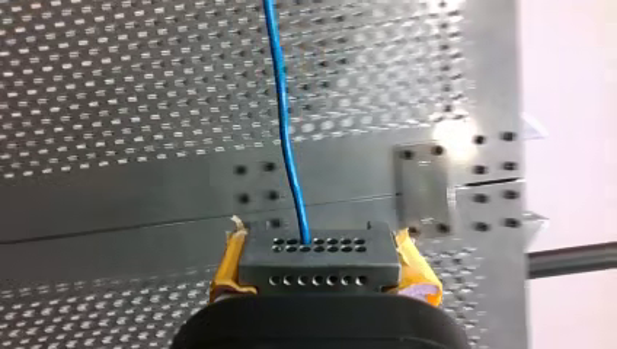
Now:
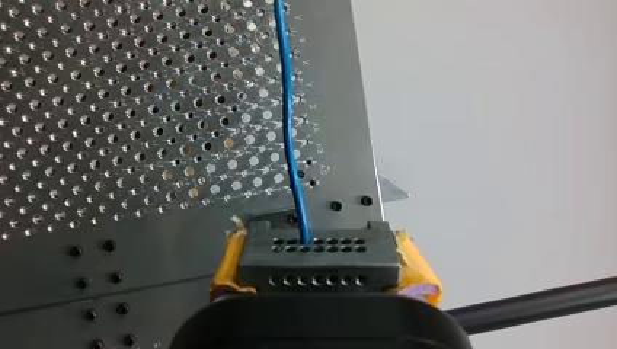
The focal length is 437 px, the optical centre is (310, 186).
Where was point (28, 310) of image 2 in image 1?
[200, 218]
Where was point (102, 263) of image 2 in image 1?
[266, 181]
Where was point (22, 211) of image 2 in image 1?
[199, 130]
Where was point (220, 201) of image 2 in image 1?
[373, 130]
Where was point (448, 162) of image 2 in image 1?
[589, 105]
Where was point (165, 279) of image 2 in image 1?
[319, 199]
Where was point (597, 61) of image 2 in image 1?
out of view
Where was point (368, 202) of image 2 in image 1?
[510, 138]
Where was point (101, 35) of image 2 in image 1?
out of view
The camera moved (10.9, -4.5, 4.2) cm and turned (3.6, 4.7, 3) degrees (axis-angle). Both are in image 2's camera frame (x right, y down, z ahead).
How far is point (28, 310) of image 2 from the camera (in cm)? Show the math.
In image 1: (200, 218)
Lens distortion: small
With the camera's turn undone = (200, 218) rotated by (-3.6, -4.7, -3) degrees = (163, 254)
Disparity in x = 163 − 28 = 135 px
Pixels from centre = 163 − 310 = -147 px
Depth = (focal length × move right − pixels from centre × move ahead) ÷ disparity = (437 × 10.9 − (-147) × 4.2) ÷ 135 = (4763.3 − (-617.4)) ÷ 135 = 5380.7 ÷ 135 = 39.9 cm
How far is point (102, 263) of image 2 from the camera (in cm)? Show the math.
In image 1: (266, 181)
Lens distortion: small
With the camera's turn undone = (266, 181) rotated by (-3.6, -4.7, -3) degrees = (230, 212)
Disparity in x = 230 − 102 = 128 px
Pixels from centre = 230 − 310 = -80 px
Depth = (focal length × move right − pixels from centre × move ahead) ÷ disparity = (437 × 10.9 − (-80) × 4.2) ÷ 128 = (4763.3 − (-336)) ÷ 128 = 5099.3 ÷ 128 = 39.8 cm
